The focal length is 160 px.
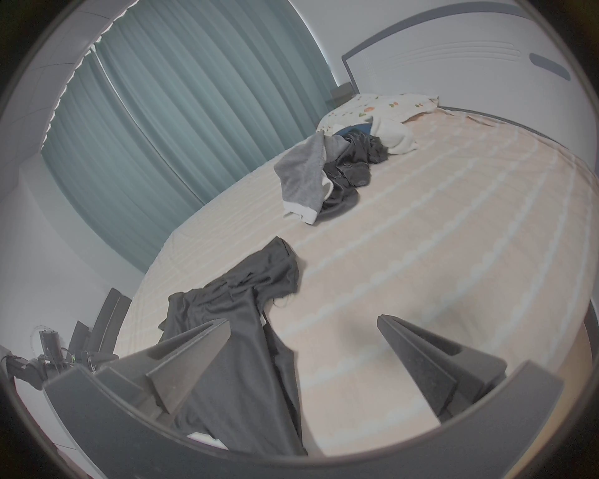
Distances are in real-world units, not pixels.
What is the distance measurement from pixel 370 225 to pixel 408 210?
0.075 meters

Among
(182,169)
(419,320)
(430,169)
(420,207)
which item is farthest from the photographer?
(182,169)

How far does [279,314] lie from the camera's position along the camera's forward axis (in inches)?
9.51

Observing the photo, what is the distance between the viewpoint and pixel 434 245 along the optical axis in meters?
0.189

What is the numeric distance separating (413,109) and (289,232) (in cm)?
75.2

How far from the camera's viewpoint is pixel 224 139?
122.3 cm

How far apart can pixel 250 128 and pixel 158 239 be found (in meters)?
1.696

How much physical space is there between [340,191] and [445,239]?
22.4cm

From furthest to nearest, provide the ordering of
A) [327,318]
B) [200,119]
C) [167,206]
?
[167,206], [200,119], [327,318]

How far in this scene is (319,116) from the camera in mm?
1306

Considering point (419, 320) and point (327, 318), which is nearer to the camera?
point (419, 320)

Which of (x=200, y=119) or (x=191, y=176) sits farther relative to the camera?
(x=191, y=176)

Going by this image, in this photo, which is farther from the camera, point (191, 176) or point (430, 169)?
point (191, 176)

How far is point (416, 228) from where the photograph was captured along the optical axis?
8.73 inches

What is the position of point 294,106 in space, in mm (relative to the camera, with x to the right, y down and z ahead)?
(-39, -1186, 1194)

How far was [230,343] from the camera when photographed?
0.761ft

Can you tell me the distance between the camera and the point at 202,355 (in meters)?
0.061

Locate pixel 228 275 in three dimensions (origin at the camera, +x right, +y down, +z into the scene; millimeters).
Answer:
(-154, 79, 336)

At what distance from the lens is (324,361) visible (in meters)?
0.167

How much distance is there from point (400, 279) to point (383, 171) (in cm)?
29.8

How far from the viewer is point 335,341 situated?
0.178 meters

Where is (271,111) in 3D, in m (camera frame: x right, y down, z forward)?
(-0.236, -1.112, 1.168)

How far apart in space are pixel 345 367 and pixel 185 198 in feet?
6.124
